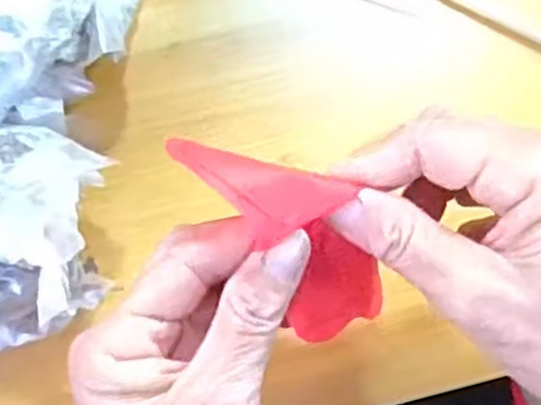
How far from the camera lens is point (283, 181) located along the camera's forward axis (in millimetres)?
235

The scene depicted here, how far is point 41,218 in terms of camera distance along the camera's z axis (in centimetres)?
28.4

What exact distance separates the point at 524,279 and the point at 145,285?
0.371 feet

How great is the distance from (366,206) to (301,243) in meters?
0.024

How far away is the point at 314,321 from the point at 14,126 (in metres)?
0.142

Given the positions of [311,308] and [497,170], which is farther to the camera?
[311,308]

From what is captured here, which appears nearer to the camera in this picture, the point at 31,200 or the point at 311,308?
the point at 311,308

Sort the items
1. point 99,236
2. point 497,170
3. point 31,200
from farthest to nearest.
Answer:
point 99,236 → point 31,200 → point 497,170

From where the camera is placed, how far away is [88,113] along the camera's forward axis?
0.329 meters

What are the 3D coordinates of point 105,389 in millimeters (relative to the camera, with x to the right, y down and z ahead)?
(-50, 57, 231)

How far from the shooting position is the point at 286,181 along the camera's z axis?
0.772 ft

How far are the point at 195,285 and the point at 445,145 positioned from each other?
0.088 metres

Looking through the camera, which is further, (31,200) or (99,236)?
(99,236)

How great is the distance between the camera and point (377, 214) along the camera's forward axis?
233mm

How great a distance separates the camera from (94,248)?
0.328m

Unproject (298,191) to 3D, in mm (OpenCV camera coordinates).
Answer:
(9, -3, 235)

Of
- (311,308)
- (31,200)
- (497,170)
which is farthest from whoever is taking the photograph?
(31,200)

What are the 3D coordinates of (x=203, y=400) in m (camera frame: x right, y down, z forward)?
(-0.020, 0.059, 0.224)

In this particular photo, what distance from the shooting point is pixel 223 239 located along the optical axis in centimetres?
24.2

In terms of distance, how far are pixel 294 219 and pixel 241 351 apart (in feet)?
0.143

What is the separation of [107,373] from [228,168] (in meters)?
0.073

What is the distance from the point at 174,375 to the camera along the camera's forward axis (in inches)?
9.15

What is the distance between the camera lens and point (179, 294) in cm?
23.8
